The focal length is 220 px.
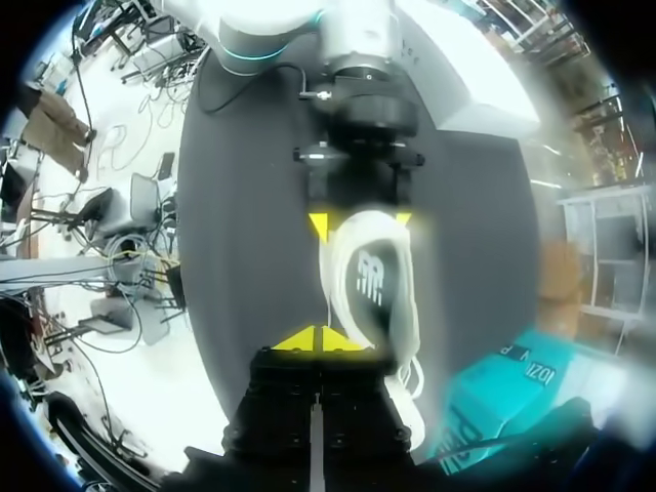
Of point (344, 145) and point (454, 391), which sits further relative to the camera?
point (454, 391)

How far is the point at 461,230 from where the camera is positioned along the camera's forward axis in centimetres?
28.6

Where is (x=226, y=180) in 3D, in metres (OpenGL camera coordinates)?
(-0.126, 0.089, -0.257)

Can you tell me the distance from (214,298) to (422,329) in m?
0.295

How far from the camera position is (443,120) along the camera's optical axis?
0.260 metres

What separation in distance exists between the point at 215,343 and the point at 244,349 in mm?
43

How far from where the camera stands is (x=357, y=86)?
149mm

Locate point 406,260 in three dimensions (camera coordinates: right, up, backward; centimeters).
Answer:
(7.7, -1.1, -18.7)

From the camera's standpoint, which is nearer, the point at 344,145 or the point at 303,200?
the point at 344,145

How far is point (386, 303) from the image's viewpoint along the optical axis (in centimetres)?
22.4

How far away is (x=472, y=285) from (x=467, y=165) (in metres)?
0.203

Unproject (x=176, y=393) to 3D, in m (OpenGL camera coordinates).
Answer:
(-0.941, -0.941, -0.933)

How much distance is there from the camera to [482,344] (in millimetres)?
292

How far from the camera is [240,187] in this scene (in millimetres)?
258

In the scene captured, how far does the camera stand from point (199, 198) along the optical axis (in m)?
0.253

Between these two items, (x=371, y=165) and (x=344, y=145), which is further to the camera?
(x=371, y=165)

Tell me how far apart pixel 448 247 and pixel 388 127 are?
0.723ft

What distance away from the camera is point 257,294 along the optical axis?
25.9 cm

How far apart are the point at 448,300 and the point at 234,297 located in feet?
1.006

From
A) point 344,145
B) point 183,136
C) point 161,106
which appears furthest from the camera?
point 161,106

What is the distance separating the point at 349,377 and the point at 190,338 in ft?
3.978

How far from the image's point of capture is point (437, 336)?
0.282m

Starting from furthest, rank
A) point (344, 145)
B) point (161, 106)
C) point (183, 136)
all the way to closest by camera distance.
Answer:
point (161, 106) → point (183, 136) → point (344, 145)
